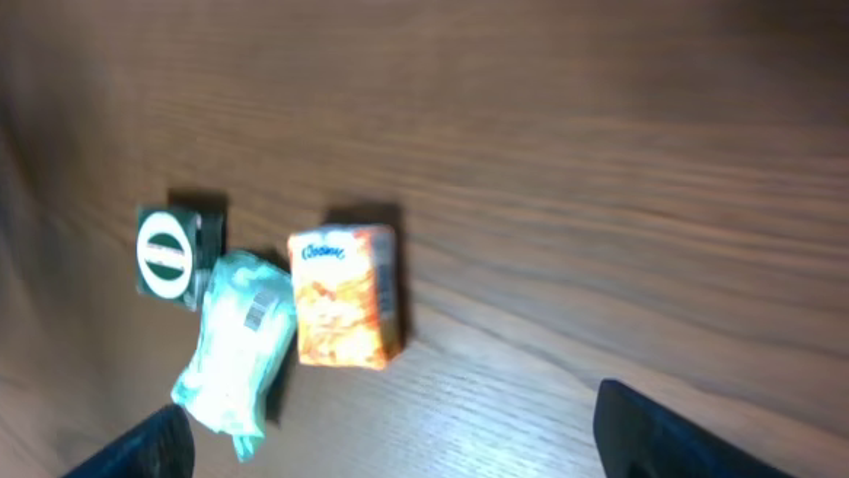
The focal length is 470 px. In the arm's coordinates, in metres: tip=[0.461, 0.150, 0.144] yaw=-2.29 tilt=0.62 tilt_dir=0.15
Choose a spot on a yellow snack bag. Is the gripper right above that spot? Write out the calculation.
Yellow snack bag: at (342, 255)
Where the gripper would land: (531, 322)
Error right in the image ≈ -0.087 m
Error up in the image ≈ 0.031 m
Image right, in the arm's axes = (cos(yaw), sin(yaw)) = (cos(-2.29), sin(-2.29)) = (-0.659, -0.752)
Image up, in the arm's axes = (-sin(yaw), cos(yaw)) = (0.752, -0.659)
Move = error right × image right + error up × image up = -0.087 × (-0.659, -0.752) + 0.031 × (0.752, -0.659) = (0.081, 0.045) m
New position = tip + move = (0.461, 0.150) + (0.081, 0.045) = (0.542, 0.195) m
Distance to move = √(0.081² + 0.045²) = 0.093 m
Lined up (within 0.02 m)? 0.093 ≥ 0.02, so no
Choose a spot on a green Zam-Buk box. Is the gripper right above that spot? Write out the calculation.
Green Zam-Buk box: at (181, 233)
Where the gripper would land: (531, 322)
Error right in the image ≈ -0.215 m
Error up in the image ≈ 0.042 m
Image right, in the arm's axes = (cos(yaw), sin(yaw)) = (cos(-2.29), sin(-2.29)) = (-0.659, -0.752)
Image up, in the arm's axes = (-sin(yaw), cos(yaw)) = (0.752, -0.659)
Move = error right × image right + error up × image up = -0.215 × (-0.659, -0.752) + 0.042 × (0.752, -0.659) = (0.173, 0.134) m
New position = tip + move = (0.461, 0.150) + (0.173, 0.134) = (0.634, 0.284) m
Distance to move = √(0.173² + 0.134²) = 0.219 m
Lined up (within 0.02 m)? 0.219 ≥ 0.02, so no
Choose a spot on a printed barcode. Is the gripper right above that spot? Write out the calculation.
Printed barcode: at (264, 298)
Where the gripper would land: (531, 322)
Error right in the image ≈ -0.149 m
Error up in the image ≈ 0.004 m
Image right, in the arm's axes = (cos(yaw), sin(yaw)) = (cos(-2.29), sin(-2.29)) = (-0.659, -0.752)
Image up, in the arm's axes = (-sin(yaw), cos(yaw)) = (0.752, -0.659)
Move = error right × image right + error up × image up = -0.149 × (-0.659, -0.752) + 0.004 × (0.752, -0.659) = (0.101, 0.109) m
New position = tip + move = (0.461, 0.150) + (0.101, 0.109) = (0.562, 0.259) m
Distance to move = √(0.101² + 0.109²) = 0.149 m
Lined up (within 0.02 m)? 0.149 ≥ 0.02, so no
